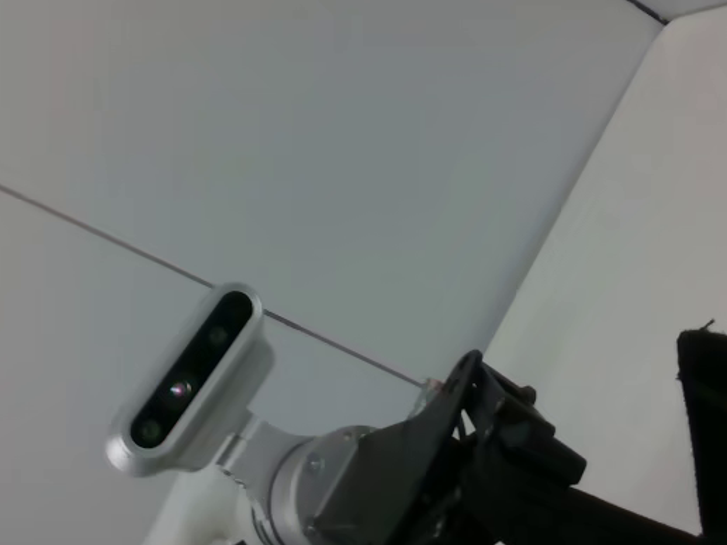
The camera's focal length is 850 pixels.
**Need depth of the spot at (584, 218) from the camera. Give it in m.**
0.75

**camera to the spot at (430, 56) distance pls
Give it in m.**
0.76

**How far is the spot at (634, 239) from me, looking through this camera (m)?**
0.66

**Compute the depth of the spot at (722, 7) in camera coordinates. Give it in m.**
0.70

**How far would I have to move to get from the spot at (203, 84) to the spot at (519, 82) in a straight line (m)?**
0.28

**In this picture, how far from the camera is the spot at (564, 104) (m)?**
0.79

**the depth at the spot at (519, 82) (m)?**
0.78

